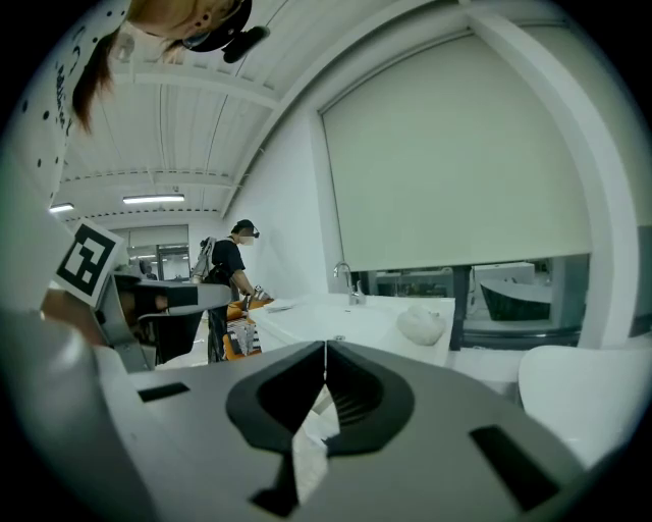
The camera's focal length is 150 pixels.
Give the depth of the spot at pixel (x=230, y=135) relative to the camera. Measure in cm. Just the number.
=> 146.3
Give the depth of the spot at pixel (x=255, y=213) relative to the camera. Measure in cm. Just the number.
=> 200.6
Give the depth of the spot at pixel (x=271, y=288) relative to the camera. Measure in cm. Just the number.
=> 178.5
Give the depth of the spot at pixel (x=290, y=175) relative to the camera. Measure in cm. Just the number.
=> 130.5
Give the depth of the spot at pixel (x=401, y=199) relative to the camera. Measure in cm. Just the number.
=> 81.4
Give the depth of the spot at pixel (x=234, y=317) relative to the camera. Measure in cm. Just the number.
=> 194.0
